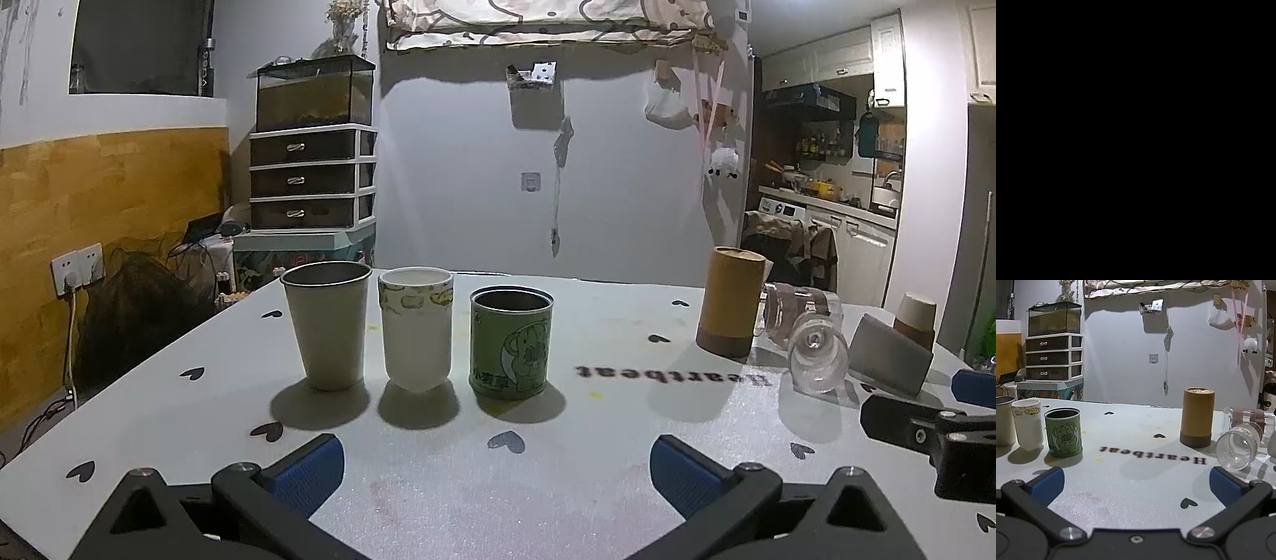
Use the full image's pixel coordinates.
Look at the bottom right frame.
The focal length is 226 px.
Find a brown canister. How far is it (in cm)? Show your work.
Location: (1197, 418)
Opposite edges: (1181, 416), (1212, 419)
Size in the image = sqrt((1212 - 1181)^2 + (419 - 416)^2) = 31 px
Actual size ≈ 6.7 cm
Depth = focal length * actual size / size in the image = 226 * 6.7 / 31 = 48.8 cm
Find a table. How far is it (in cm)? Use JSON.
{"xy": [1134, 499], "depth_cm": 30.9}
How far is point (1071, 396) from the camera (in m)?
1.333
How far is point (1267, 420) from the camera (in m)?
0.461
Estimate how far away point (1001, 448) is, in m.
0.440
